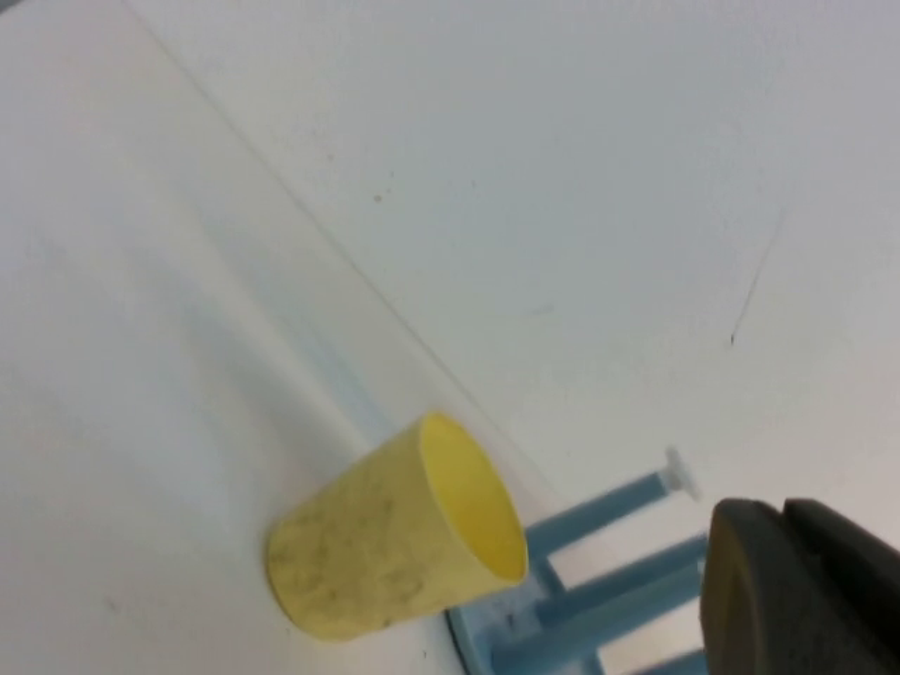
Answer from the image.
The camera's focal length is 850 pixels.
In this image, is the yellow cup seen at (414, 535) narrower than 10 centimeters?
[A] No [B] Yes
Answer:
[B]
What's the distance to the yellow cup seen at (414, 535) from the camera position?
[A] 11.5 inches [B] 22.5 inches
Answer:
[A]
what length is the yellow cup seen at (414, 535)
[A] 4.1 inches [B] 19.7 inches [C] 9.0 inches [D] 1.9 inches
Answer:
[A]
